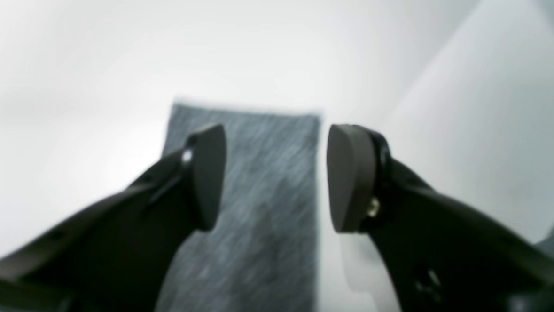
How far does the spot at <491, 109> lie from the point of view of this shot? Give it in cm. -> 18.6 cm
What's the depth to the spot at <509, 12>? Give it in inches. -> 8.2 in
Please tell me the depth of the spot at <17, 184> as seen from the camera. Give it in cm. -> 16.2 cm
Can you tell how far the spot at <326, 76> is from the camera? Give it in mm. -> 188 mm
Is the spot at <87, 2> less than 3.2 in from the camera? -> no
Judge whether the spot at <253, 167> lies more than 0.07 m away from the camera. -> yes
